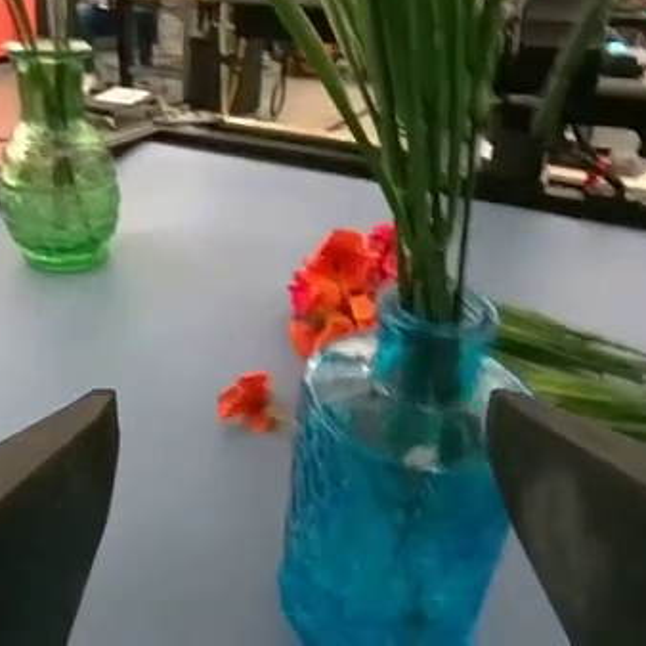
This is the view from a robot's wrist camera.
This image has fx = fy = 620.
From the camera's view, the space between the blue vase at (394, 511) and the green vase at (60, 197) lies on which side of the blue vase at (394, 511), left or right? left
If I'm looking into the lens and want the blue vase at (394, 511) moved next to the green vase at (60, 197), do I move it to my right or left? right
